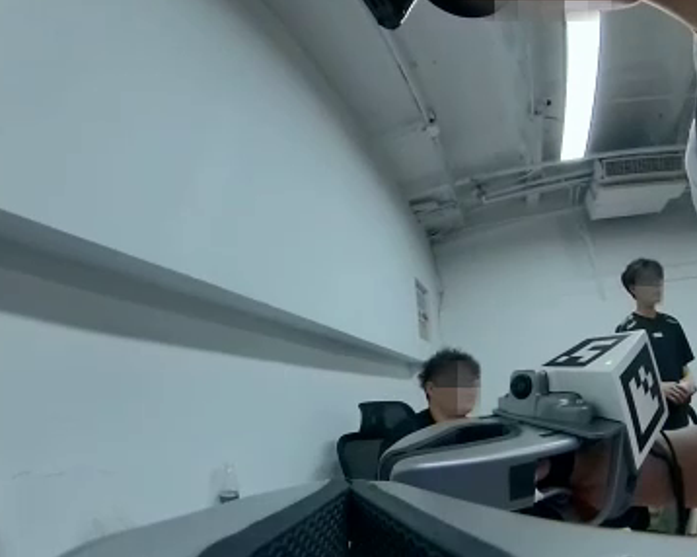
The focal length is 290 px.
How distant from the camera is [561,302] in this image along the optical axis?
2540 mm

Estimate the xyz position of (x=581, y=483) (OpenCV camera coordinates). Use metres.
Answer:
(0.134, 0.108, 0.113)

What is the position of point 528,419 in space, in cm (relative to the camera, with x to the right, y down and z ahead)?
(11.7, 8.5, 15.6)

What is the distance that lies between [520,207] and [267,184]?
9.484 feet

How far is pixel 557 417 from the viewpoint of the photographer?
0.458ft

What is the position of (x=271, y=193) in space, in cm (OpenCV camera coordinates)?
(-27.9, -31.7, 107.8)

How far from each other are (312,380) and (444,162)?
1995 millimetres

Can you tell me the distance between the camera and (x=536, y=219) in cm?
290.7

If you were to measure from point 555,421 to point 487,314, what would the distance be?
3038 millimetres

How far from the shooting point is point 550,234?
281.0 centimetres

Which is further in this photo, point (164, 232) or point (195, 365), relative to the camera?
point (195, 365)

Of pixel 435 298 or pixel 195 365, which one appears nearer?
pixel 195 365

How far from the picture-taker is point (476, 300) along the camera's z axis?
2.976 meters

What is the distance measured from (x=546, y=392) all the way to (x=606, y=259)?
335.6 centimetres

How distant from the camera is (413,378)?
7.887 ft

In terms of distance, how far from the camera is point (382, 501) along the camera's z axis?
77 mm

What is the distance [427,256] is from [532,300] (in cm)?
116.4

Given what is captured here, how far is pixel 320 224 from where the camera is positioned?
52.19 inches

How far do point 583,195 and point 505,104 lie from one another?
143.5 cm

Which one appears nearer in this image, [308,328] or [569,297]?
[308,328]

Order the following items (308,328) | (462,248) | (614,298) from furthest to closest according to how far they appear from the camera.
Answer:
(462,248) > (614,298) > (308,328)

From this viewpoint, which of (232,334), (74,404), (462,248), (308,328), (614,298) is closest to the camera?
(74,404)

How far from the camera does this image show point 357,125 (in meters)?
2.030
